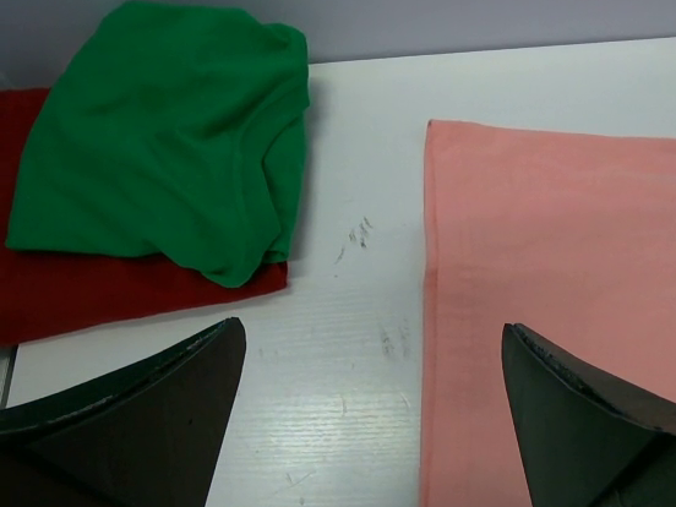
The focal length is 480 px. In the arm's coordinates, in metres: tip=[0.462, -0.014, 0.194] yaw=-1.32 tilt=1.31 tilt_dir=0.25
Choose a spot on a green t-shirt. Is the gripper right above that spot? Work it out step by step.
Green t-shirt: pixel (164, 148)
Where the gripper would land: (388, 414)
Offset right in the picture ~ -0.147 m
Offset up in the picture ~ 0.157 m
Picture right, in the arm's axes = (cos(yaw), sin(yaw)) = (cos(-1.32), sin(-1.32)) = (0.248, -0.969)
Picture up, in the arm's axes = (-sin(yaw), cos(yaw)) = (0.969, 0.248)
Move = offset right * picture right + offset up * picture up = -0.147 * (0.248, -0.969) + 0.157 * (0.969, 0.248) = (0.116, 0.181) m
New position = tip + move = (0.462, -0.014) + (0.116, 0.181) = (0.578, 0.167) m
Length of the move = sqrt(0.116**2 + 0.181**2) = 0.215 m
Lined up (within 0.02 m)? 0.215 >= 0.02, so no
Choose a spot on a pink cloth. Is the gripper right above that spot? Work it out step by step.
Pink cloth: pixel (634, 249)
Where the gripper would land: (388, 414)
Offset right in the picture ~ 0.181 m
Offset up in the picture ~ 0.119 m
Picture right, in the arm's axes = (cos(yaw), sin(yaw)) = (cos(-1.32), sin(-1.32)) = (0.248, -0.969)
Picture up, in the arm's axes = (-sin(yaw), cos(yaw)) = (0.969, 0.248)
Move = offset right * picture right + offset up * picture up = 0.181 * (0.248, -0.969) + 0.119 * (0.969, 0.248) = (0.160, -0.146) m
New position = tip + move = (0.462, -0.014) + (0.160, -0.146) = (0.622, -0.160) m
Length of the move = sqrt(0.160**2 + (-0.146)**2) = 0.217 m
Lined up (within 0.02 m)? 0.217 >= 0.02, so no
